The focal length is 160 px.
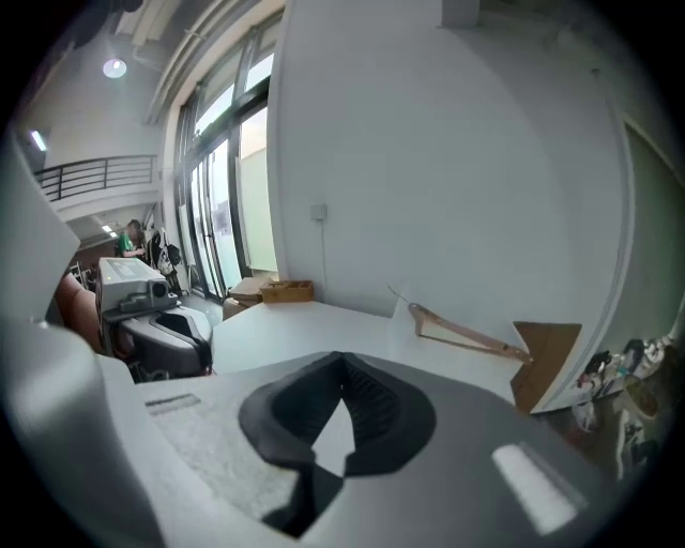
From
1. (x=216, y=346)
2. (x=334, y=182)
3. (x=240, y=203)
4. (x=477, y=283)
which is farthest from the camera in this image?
(x=240, y=203)

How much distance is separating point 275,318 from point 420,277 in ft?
2.49

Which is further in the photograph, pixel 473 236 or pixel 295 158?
pixel 295 158

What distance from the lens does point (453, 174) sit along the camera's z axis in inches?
22.39

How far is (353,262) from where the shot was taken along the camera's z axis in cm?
88.7

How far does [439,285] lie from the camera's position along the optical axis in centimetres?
71.9

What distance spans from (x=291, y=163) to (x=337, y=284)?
80.9 cm

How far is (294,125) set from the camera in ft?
2.56

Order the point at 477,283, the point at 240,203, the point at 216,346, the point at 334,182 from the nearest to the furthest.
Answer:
the point at 216,346
the point at 477,283
the point at 334,182
the point at 240,203

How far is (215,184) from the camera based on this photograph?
1755 mm

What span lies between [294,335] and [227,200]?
201.8 cm

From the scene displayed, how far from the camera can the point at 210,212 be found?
1931mm

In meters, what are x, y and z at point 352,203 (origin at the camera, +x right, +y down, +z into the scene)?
(0.053, -0.362, 0.799)

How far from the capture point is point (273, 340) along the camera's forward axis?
61.9cm

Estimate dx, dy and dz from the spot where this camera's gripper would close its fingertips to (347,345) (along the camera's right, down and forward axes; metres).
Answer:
(0.026, 0.224, 0.487)

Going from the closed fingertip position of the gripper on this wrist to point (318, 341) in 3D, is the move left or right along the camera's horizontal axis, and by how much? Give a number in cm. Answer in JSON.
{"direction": "left", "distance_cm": 9.0}

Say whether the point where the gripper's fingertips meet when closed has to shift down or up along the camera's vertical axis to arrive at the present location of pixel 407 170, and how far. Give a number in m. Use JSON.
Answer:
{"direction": "up", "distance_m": 0.530}

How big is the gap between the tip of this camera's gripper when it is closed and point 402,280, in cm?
76.0

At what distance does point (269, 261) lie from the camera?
1640 mm

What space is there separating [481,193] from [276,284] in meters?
1.21

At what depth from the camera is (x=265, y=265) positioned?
5.544 ft

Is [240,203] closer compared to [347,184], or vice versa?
[347,184]

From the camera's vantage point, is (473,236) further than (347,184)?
No

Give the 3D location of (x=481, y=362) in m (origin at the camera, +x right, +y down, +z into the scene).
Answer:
(0.477, 0.306, 0.411)

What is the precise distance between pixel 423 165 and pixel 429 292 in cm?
60.8

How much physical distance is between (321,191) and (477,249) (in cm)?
85.4

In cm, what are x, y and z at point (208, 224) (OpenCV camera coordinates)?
(-205.6, -75.6, 199.8)
